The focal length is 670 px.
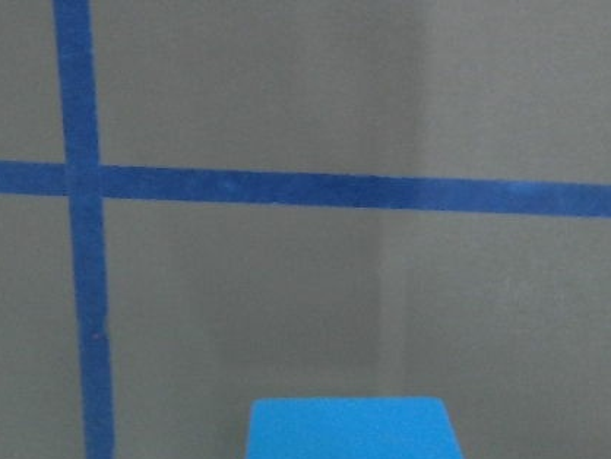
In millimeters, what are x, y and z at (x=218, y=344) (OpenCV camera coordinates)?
(-27, 36, 213)

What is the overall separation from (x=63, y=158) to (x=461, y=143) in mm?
114

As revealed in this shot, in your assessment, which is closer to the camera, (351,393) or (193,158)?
(193,158)

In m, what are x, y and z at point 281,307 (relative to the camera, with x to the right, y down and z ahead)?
(-0.007, 0.024, 0.209)

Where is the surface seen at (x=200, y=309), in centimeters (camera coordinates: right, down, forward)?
(-3.2, 2.4, 20.9)

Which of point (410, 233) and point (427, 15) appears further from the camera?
point (410, 233)

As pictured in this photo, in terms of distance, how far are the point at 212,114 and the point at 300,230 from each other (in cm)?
4.2

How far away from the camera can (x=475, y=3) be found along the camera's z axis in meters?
0.177

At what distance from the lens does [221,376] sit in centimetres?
21.7

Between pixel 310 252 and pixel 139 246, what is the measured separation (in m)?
0.051

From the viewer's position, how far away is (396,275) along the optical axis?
0.670ft

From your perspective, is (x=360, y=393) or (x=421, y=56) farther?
(x=360, y=393)

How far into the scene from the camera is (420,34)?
181 mm

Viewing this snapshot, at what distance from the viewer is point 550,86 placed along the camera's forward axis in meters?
0.185

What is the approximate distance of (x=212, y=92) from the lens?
18.7 centimetres

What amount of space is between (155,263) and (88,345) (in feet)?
0.119

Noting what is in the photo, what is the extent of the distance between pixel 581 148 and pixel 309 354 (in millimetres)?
101

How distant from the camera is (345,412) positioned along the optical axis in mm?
166

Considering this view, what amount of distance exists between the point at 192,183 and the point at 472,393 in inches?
4.32

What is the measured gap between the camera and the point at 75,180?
196mm

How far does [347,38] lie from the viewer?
0.595ft
